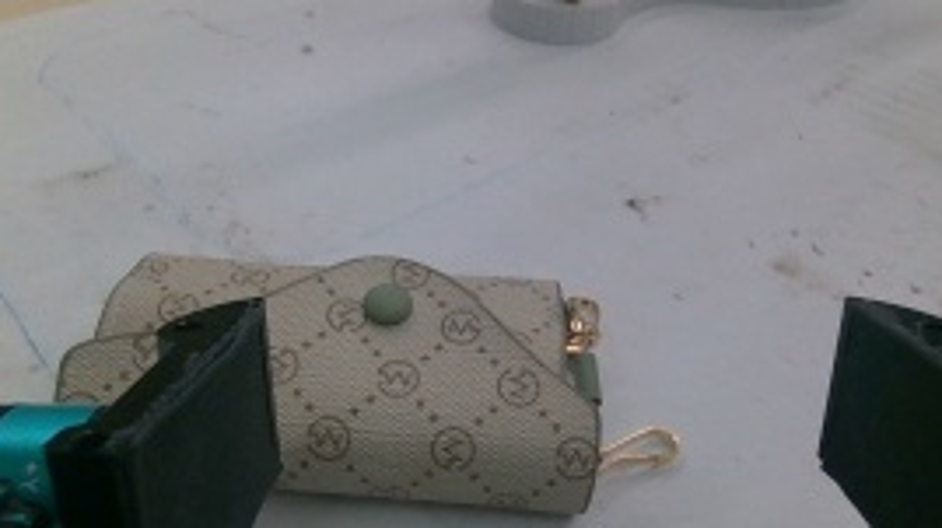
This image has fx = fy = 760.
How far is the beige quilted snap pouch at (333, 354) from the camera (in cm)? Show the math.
Real size ~ 4.9 cm
Edges: (322, 490), (341, 263)
Size in the image = sqrt((341 - 322)**2 + (490 - 263)**2) = 228 px
Depth = focal length * real size / size in the image = 760 * 4.9 / 228 = 16.3 cm
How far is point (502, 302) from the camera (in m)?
0.177
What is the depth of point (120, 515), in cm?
6.7
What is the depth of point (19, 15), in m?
0.322
